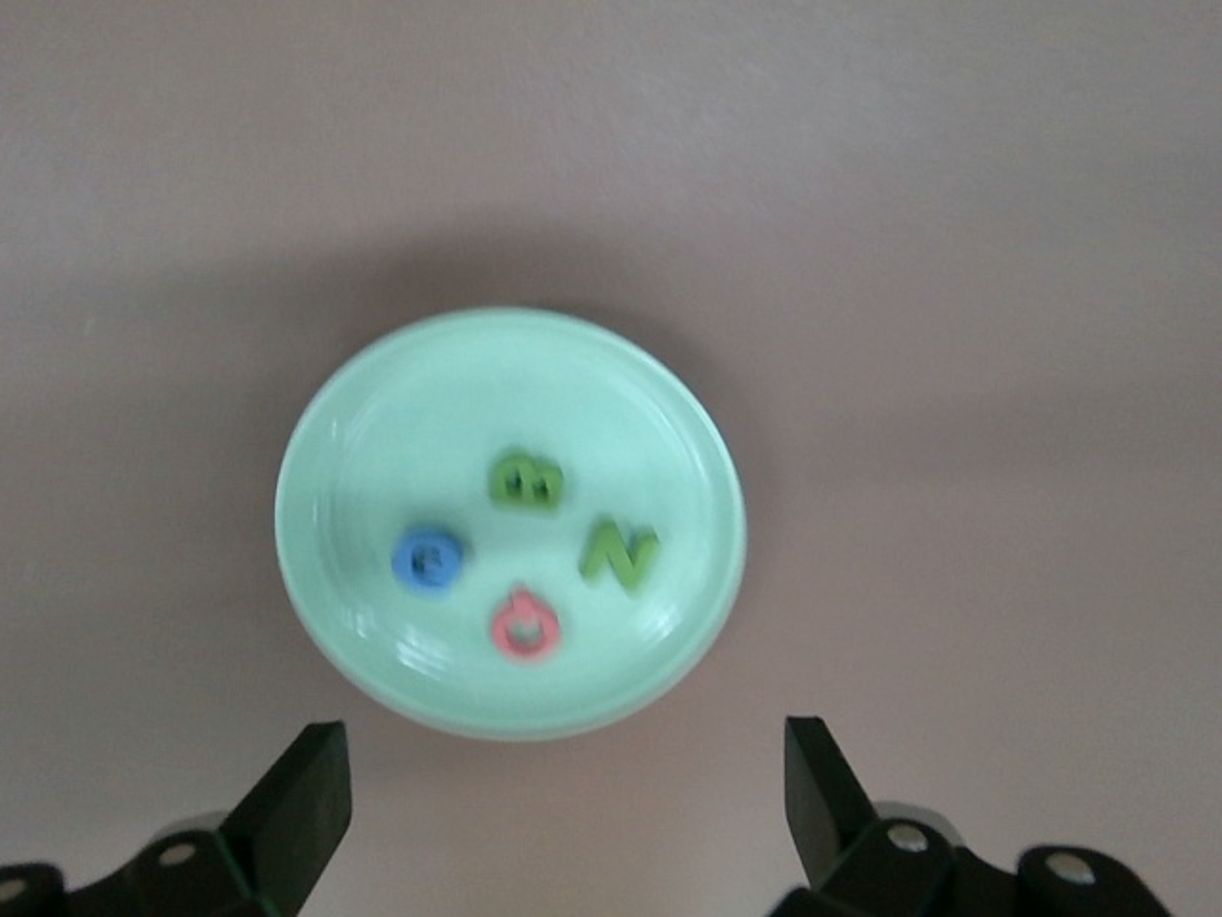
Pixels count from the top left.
What would you say the width of the green plate at pixel 510,520 is? Answer in centimetres. Just the number.
=> 19.8
